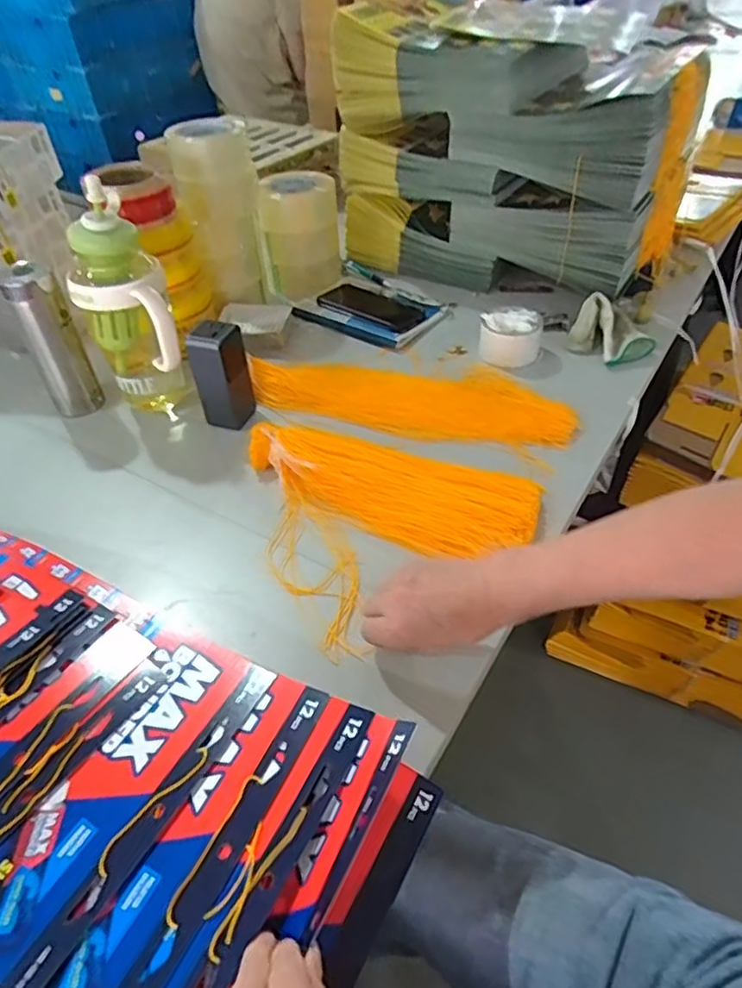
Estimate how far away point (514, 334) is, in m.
0.80
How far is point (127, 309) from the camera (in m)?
0.69
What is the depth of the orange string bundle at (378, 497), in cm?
68.1
